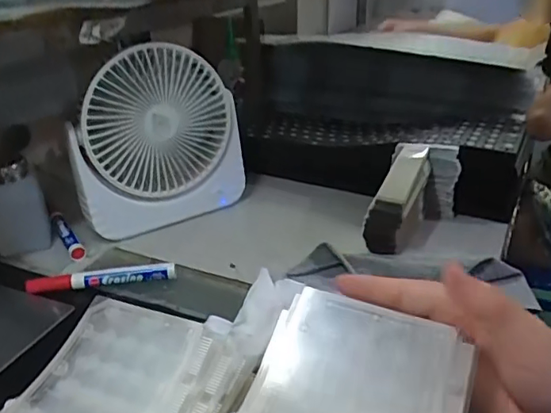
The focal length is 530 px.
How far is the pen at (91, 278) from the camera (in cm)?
51.4
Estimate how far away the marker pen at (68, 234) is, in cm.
60.3
